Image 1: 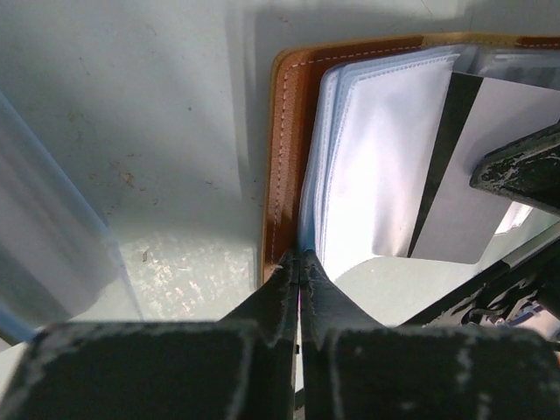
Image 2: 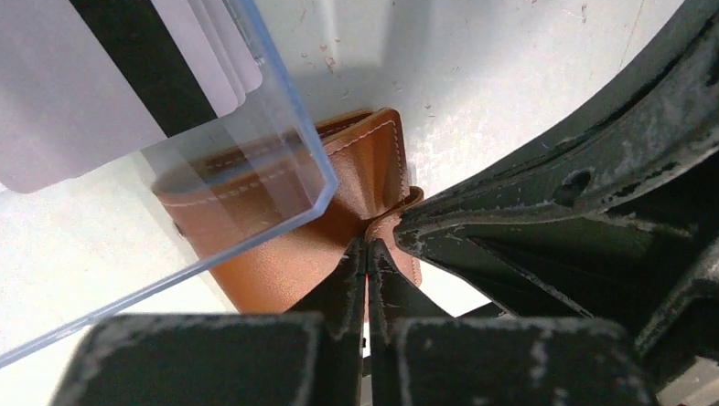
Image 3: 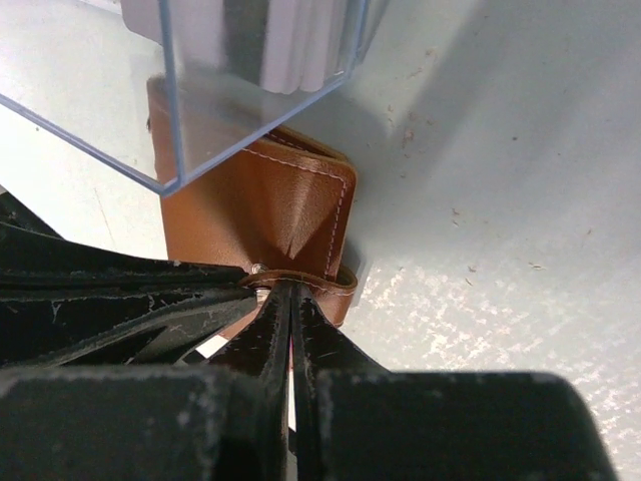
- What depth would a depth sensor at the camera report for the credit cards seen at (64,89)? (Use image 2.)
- 8.2cm
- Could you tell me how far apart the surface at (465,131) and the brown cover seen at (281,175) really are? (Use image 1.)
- 7.7cm
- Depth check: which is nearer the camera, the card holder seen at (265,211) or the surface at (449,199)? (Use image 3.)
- the surface at (449,199)
